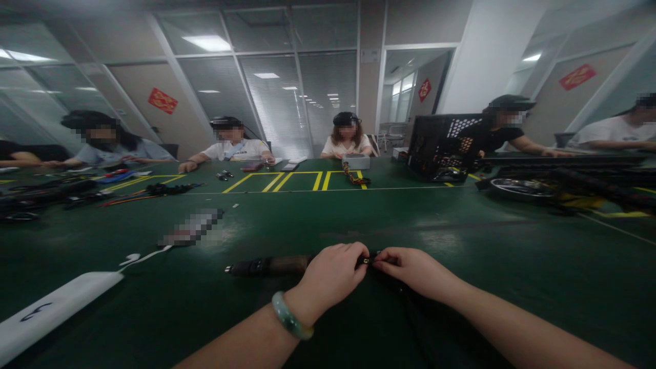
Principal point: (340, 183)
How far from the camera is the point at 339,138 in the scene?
1.31 meters

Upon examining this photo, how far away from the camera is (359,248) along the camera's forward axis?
286mm

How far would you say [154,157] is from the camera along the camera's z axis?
1.45 metres

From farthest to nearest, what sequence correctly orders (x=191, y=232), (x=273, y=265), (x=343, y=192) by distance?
1. (x=343, y=192)
2. (x=191, y=232)
3. (x=273, y=265)

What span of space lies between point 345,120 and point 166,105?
348.6 cm

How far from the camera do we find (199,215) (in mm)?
478

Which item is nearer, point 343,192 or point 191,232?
point 191,232

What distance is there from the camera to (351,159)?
2.930 feet

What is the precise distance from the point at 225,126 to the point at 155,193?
77.6 centimetres

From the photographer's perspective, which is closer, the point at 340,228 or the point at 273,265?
the point at 273,265

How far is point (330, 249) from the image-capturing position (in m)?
0.29

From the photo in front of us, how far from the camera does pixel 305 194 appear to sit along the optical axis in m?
0.64

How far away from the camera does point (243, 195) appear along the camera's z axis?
660 mm

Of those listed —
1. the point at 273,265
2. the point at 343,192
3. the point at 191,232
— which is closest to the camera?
the point at 273,265

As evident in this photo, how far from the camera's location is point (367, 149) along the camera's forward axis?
50.56 inches

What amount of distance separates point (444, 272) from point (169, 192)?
3.305 feet

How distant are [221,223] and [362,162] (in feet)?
2.36

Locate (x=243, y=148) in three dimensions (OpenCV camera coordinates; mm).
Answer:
(-795, -383, 1306)

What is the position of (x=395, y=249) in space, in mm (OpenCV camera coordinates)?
(105, 164, 296)

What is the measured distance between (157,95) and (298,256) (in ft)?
13.04

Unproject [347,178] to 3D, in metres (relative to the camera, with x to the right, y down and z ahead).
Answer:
(0.041, -0.032, 0.788)

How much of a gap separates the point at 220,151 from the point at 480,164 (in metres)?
1.79
